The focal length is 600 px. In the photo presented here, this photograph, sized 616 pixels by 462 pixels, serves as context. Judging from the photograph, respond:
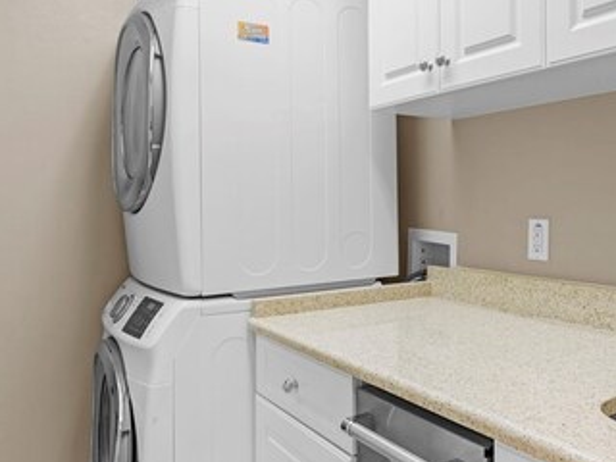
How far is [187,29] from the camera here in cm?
169

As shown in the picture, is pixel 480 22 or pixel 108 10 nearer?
pixel 480 22

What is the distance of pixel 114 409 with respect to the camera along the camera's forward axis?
1.81 m

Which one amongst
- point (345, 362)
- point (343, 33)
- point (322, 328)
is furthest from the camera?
point (343, 33)

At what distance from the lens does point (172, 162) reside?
169 cm

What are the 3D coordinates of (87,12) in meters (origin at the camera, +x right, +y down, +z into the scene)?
(-0.78, -0.79, 2.28)

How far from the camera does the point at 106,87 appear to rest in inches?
91.4

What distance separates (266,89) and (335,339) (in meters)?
0.79

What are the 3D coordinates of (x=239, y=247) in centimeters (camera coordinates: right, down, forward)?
(-19, 5, 175)

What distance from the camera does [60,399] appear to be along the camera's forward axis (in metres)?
2.27

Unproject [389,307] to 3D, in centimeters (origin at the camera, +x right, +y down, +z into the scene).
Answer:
(26, 24, 184)

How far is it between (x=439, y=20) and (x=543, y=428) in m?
1.06

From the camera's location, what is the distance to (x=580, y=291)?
58.9 inches

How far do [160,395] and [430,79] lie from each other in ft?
3.57

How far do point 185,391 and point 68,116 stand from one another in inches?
46.0

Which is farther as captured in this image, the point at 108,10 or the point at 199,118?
the point at 108,10

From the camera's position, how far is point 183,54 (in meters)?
1.69

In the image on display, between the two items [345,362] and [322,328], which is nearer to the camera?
[345,362]

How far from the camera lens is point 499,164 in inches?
71.3

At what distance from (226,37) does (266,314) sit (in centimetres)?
80

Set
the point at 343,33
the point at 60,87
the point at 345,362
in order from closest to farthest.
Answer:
the point at 345,362 → the point at 343,33 → the point at 60,87

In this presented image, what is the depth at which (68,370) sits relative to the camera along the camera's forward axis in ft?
7.47

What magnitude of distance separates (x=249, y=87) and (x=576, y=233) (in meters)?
1.02
